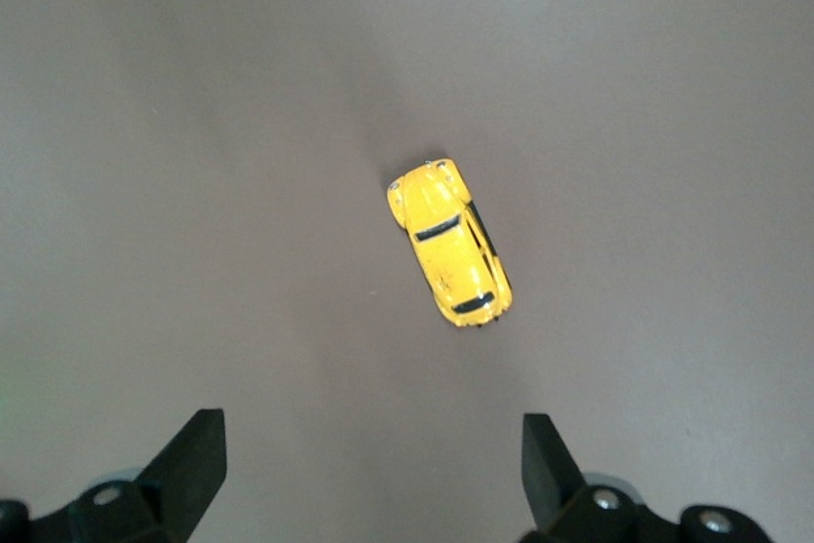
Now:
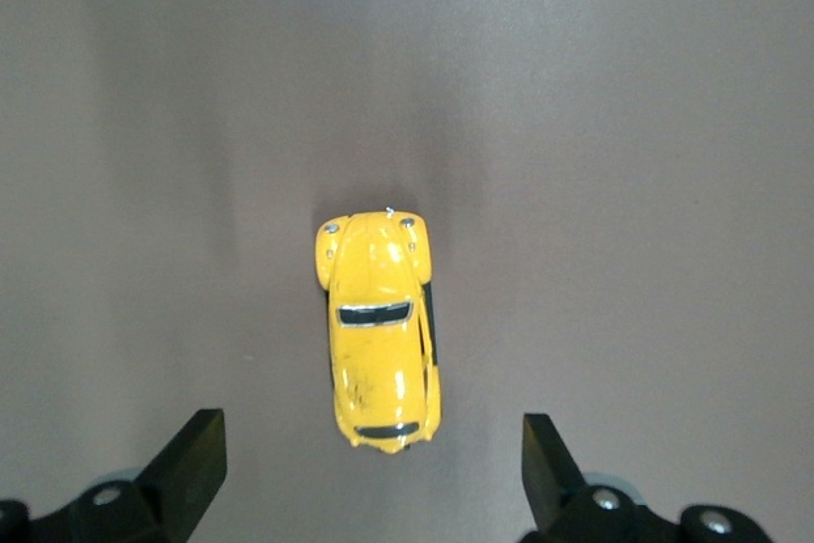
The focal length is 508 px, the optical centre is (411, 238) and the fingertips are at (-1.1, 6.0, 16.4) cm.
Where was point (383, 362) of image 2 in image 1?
[453, 256]
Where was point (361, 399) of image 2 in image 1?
[447, 285]
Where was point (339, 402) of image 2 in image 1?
[437, 296]
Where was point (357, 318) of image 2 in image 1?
[428, 235]
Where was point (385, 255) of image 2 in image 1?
[433, 191]
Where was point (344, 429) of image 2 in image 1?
[446, 313]
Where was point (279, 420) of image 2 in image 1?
[405, 326]
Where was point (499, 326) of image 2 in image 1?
[531, 221]
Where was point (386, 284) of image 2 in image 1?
[440, 209]
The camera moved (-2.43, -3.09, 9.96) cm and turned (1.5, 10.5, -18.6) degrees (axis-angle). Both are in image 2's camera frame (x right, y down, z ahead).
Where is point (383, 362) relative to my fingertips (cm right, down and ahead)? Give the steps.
Match in image 1: (453, 256)
Lens distortion: small
Corrected for the turn = (453, 256) rotated by (-1.5, -10.5, 18.6) degrees = (351, 267)
Shift in y = 267 - 362 = -95 px
Pixels from centre = 267 - 238 = 29 px
Depth = (focal length * move down - pixels from centre * move ahead) / shift = (508 * (-3.09) - 29 * 9.96) / (-95) = (-1569.72 - 288.84) / (-95) = -1858.56 / (-95) = 19.6 cm
Right of the camera = (x - centre x) * depth / focal length = (383 - 411) * 19.6 / 508 = -1.1 cm
Down from the camera = (y - centre y) * depth / focal length = (362 - 238) * 19.6 / 508 = 4.8 cm
Offset = (right, down, depth) - fingertips = (-1.1, 4.8, 19.6) - (-1.1, 6.0, 16.4) = (0.0, -1.2, 3.2) cm
Between the fingers? no
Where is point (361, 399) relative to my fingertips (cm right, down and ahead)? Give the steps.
Match in image 1: (447, 285)
Lens distortion: small
Corrected for the turn = (447, 285) rotated by (-1.5, -10.5, 18.6) degrees = (336, 293)
Shift in y = 293 - 399 = -106 px
Pixels from centre = 293 - 238 = 55 px
Depth = (focal length * move down - pixels from centre * move ahead) / shift = (508 * (-3.09) - 55 * 9.96) / (-106) = (-1569.72 - 547.8) / (-106) = -2117.52 / (-106) = 20.0 cm
Right of the camera = (x - centre x) * depth / focal length = (361 - 411) * 20.0 / 508 = -2.0 cm
Down from the camera = (y - centre y) * depth / focal length = (399 - 238) * 20.0 / 508 = 6.3 cm
Offset = (right, down, depth) - fingertips = (-2.0, 6.3, 20.0) - (-1.1, 6.0, 16.4) = (-0.9, 0.3, 3.6) cm
Between the fingers? no
